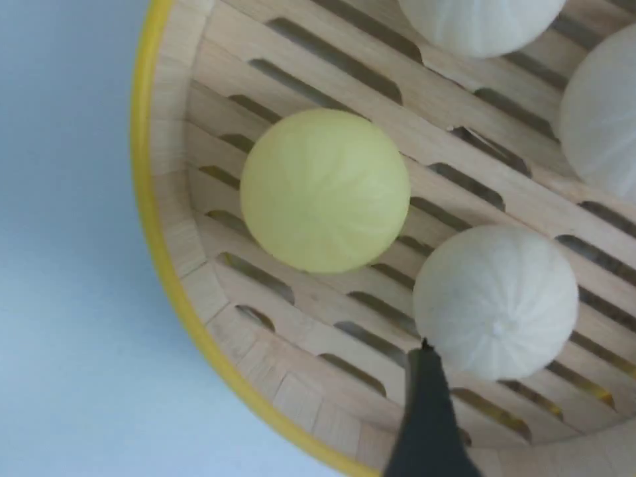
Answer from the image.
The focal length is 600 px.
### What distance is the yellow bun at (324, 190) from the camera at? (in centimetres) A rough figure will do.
Close to 18 centimetres.

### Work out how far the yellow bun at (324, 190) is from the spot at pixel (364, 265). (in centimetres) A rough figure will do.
The distance is about 4 centimetres.

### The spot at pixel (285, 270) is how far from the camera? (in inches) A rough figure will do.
Looks like 9 inches.

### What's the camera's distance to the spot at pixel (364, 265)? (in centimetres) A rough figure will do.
Somewhere near 22 centimetres.

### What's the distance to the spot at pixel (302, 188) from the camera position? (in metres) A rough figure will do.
0.19 metres.

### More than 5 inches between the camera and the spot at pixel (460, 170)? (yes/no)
yes

